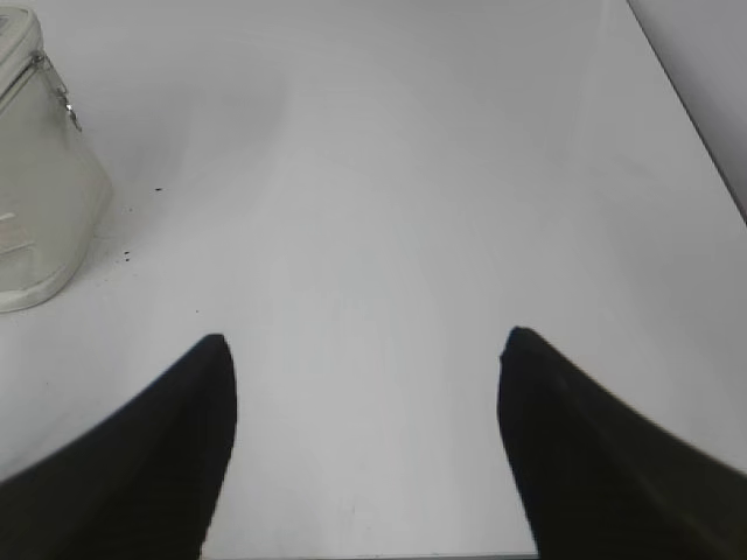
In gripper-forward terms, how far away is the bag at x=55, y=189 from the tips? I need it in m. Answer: The bag at x=55, y=189: 0.263 m.
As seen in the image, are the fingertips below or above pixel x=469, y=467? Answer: In the image, the fingertips are above pixel x=469, y=467.
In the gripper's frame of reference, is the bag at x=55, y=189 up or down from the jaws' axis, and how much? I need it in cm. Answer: It's 4.0 cm down in the gripper's frame.
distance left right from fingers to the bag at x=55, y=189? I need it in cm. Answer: 19.8 cm to the left.
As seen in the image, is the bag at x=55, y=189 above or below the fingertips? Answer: In the image, the bag at x=55, y=189 is above the fingertips.
